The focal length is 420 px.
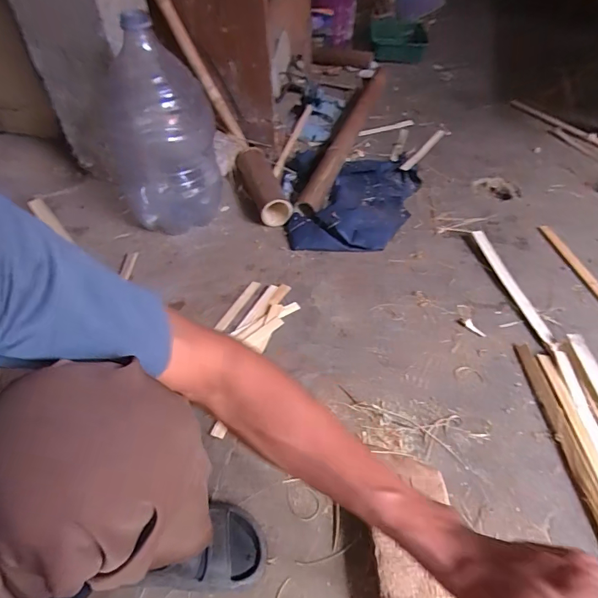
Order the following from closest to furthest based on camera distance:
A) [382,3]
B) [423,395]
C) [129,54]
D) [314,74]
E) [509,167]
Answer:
[423,395], [129,54], [509,167], [314,74], [382,3]

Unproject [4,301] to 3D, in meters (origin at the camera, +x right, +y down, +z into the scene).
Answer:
(-0.159, 0.001, 0.225)

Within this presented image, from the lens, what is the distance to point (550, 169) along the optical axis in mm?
1276

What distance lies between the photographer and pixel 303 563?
0.599m

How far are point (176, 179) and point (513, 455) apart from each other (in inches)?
37.95

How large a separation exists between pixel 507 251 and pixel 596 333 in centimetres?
26.4

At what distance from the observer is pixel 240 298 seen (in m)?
0.952

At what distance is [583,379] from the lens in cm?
77.3

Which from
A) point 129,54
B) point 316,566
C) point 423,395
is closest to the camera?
point 316,566

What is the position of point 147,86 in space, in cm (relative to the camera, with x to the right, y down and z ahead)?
(-33.2, -46.6, 91.7)

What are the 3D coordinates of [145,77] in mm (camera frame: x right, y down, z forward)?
(-335, -483, 910)

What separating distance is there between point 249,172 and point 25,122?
752mm

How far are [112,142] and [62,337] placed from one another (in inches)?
39.34

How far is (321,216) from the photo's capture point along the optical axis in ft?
3.493

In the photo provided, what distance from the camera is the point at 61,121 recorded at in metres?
1.154

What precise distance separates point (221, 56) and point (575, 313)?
1183 mm

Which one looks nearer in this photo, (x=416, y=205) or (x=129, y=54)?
(x=129, y=54)

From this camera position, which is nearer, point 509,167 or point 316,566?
point 316,566

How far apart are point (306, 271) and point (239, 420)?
0.674 m

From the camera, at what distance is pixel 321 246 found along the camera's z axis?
1.051 metres

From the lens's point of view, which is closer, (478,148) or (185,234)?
(185,234)

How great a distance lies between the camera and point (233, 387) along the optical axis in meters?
0.350

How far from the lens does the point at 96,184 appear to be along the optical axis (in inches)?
48.95
